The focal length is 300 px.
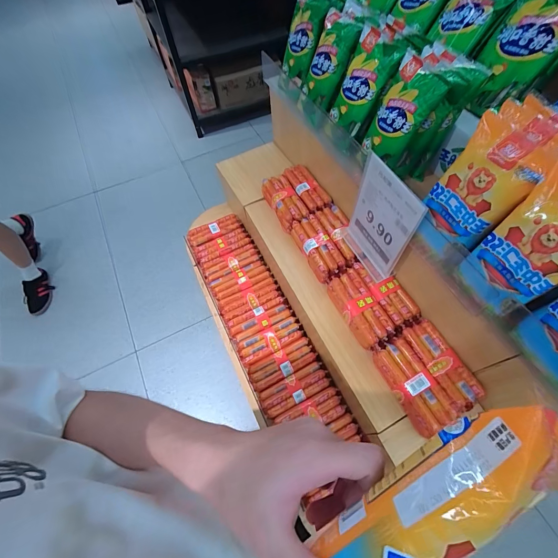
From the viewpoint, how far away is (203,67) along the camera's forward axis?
2.238m

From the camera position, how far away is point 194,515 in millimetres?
331

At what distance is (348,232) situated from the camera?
2.257ft

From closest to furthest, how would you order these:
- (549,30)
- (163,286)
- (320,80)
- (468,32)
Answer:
(549,30)
(468,32)
(320,80)
(163,286)

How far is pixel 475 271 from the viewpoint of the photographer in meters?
0.431

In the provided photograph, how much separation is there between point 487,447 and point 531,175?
1.197ft

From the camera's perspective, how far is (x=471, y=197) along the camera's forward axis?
412 millimetres

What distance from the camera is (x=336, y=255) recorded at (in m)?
0.674

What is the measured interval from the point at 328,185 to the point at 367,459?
0.726 meters

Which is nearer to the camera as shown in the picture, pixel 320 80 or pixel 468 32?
pixel 468 32

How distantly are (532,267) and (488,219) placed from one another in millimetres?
84

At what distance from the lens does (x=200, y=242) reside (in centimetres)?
94.6

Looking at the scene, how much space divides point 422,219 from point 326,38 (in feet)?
1.454

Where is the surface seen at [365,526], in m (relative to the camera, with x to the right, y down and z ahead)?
(0.046, 0.132, 0.164)

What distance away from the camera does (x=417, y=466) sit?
161 mm

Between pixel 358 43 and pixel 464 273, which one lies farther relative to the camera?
pixel 358 43

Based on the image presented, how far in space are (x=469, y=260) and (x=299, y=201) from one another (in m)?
0.442

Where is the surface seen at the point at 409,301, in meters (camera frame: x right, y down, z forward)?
(0.271, 0.045, 0.613)

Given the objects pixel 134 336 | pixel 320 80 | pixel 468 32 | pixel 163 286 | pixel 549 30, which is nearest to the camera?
pixel 549 30

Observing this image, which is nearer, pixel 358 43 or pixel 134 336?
pixel 358 43

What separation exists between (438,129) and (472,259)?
0.798ft

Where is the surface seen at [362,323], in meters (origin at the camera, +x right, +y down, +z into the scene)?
(0.166, 0.088, 0.599)

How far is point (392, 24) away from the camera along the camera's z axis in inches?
20.74
